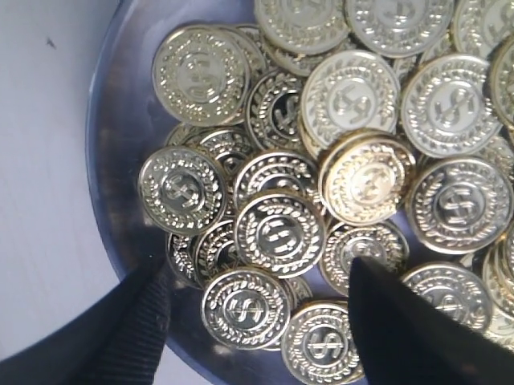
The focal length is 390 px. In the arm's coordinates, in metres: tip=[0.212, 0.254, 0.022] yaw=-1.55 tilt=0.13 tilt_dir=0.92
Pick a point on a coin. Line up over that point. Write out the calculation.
Coin: at (245, 302)
Going straight down, the gripper lands at: (266, 247)
Offset right in the picture: about -0.007 m
Offset up in the picture: about -0.023 m
Picture right, in the arm's axes = (cos(yaw), sin(yaw)) = (cos(-1.55), sin(-1.55)) = (0.021, -1.000)
Picture up, in the arm's axes = (-sin(yaw), cos(yaw)) = (1.000, 0.021)
Move = offset right * picture right + offset up * picture up = -0.007 * (0.021, -1.000) + (-0.023) * (1.000, 0.021) = (-0.023, 0.007) m
Target = tip + move = (0.212, 0.254) + (-0.023, 0.007) = (0.189, 0.261) m
Distance to move = sqrt((-0.023)^2 + 0.007^2) = 0.024 m
Lined up before the move (within 0.02 m)? 0.024 >= 0.02, so no
